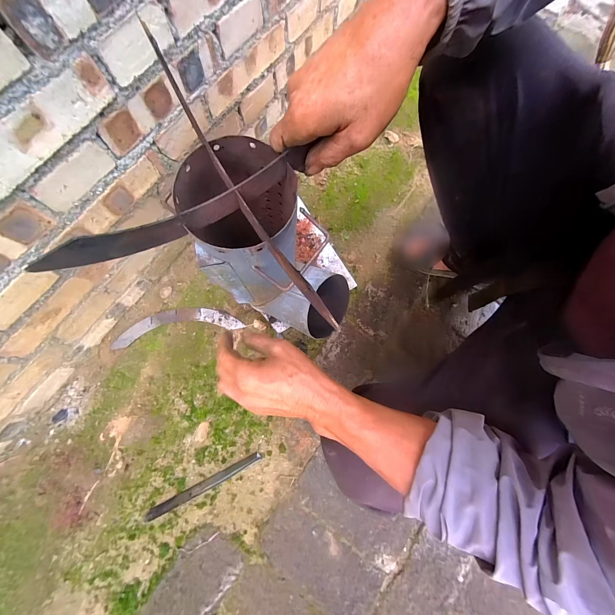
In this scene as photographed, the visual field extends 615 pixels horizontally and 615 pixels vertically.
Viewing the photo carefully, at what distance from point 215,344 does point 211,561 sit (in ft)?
1.413

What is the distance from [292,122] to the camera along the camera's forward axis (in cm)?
20.4

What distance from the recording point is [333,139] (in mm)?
216

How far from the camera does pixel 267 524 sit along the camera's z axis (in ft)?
1.786

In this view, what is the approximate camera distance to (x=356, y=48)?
176 millimetres

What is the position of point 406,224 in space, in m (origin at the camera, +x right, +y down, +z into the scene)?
(0.269, -0.226, 0.719)

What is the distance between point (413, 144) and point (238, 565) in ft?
3.681

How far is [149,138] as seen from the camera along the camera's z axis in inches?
16.52

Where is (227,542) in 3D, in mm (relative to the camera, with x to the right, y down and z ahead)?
(-163, 477, 535)

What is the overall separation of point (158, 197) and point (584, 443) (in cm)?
64.8

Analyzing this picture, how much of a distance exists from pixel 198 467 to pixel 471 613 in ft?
2.027

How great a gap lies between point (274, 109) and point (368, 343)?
2.040 ft

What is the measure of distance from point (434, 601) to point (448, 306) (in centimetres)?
60.5

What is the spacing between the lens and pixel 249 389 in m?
0.269

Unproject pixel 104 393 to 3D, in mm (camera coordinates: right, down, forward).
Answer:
(-445, 190, 579)

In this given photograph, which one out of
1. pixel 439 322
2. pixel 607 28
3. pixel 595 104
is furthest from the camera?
pixel 607 28

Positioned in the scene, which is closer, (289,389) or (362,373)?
(289,389)

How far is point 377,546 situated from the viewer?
540 mm

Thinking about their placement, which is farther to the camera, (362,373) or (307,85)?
(362,373)

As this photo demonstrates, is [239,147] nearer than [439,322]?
Yes

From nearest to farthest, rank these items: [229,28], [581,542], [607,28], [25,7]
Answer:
[581,542], [25,7], [229,28], [607,28]

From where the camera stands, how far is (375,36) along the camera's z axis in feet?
0.562

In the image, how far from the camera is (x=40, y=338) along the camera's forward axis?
0.464 m
